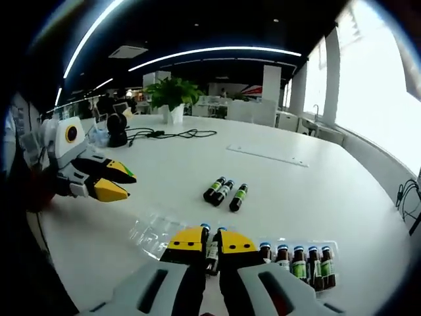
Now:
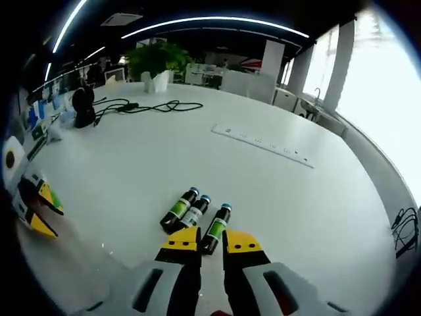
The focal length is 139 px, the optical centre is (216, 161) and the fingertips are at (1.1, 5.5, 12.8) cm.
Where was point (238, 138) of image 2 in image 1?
[249, 152]
